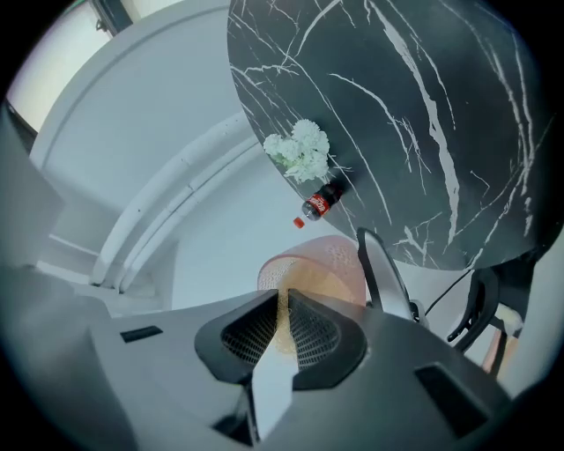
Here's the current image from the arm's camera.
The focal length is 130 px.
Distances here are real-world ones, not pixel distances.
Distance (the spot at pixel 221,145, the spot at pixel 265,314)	66 centimeters
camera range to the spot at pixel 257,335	8 centimeters
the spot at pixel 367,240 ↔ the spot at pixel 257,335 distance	10 centimeters
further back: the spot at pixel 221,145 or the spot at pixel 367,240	the spot at pixel 221,145
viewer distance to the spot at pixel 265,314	9 centimeters
